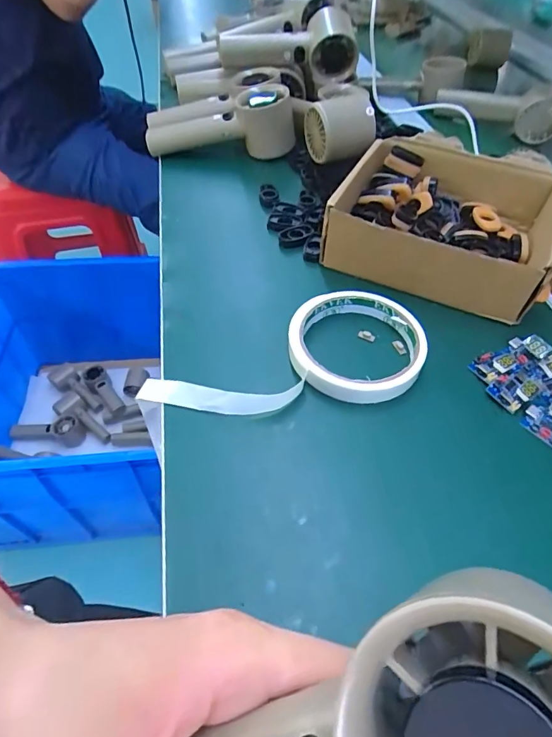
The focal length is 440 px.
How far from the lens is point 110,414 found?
100.0cm

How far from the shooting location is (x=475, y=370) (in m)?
0.30

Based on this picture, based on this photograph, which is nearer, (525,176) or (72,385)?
(525,176)

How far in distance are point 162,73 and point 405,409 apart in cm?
60.5

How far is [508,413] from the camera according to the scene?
0.28 m

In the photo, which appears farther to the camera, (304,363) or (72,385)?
(72,385)

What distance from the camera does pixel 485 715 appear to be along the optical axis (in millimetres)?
83

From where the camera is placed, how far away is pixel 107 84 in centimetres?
97.3

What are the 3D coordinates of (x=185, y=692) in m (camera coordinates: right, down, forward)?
(-0.024, 0.085, 0.121)

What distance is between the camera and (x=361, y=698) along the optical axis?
9.6cm

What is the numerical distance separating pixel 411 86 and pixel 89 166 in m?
0.57

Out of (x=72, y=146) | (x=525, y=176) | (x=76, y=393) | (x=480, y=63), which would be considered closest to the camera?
(x=525, y=176)

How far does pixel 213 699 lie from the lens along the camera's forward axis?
0.12 metres

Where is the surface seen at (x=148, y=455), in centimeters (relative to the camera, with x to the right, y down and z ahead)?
(-18.9, 12.9, 66.9)

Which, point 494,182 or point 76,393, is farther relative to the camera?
point 76,393

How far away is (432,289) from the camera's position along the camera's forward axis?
329mm

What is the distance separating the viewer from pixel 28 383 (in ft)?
3.41

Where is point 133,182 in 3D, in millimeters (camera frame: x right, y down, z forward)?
(-272, -356, 839)

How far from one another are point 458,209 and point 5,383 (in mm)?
982

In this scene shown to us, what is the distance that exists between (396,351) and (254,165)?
284 millimetres

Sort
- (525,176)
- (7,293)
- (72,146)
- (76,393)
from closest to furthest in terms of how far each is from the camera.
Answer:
(525,176) → (72,146) → (7,293) → (76,393)

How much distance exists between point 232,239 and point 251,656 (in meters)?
0.33

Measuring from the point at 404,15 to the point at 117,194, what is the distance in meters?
0.69
